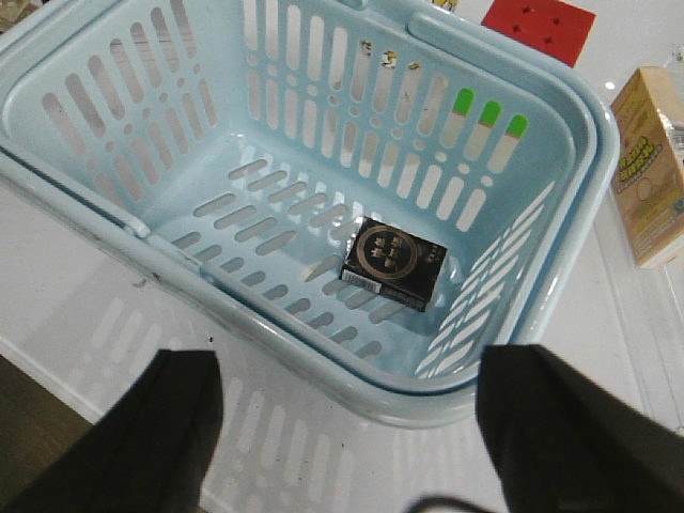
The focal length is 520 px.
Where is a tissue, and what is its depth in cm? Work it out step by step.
Position in the image: (394, 262)
Endpoints: (349, 246), (436, 280)
Apparent size = sqrt((436 - 349)^2 + (280 - 246)^2) = 93 px
Actual size ≈ 7.2 cm
Distance = focal length * actual size / apparent size = 520 * 7.2 / 93 = 40.3 cm
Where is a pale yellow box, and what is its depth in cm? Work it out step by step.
Position in the image: (652, 160)
Endpoints: (647, 67), (647, 266)
Apparent size = 266 - 67 = 199 px
Actual size ≈ 17.0 cm
Distance = focal length * actual size / apparent size = 520 * 17.0 / 199 = 44.4 cm
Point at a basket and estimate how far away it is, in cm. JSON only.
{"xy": [97, 214], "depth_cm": 24.9}
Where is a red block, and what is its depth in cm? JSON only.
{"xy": [537, 26], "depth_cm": 46.6}
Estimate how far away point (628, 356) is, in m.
0.423
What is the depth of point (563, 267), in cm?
24.5
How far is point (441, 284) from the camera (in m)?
0.427
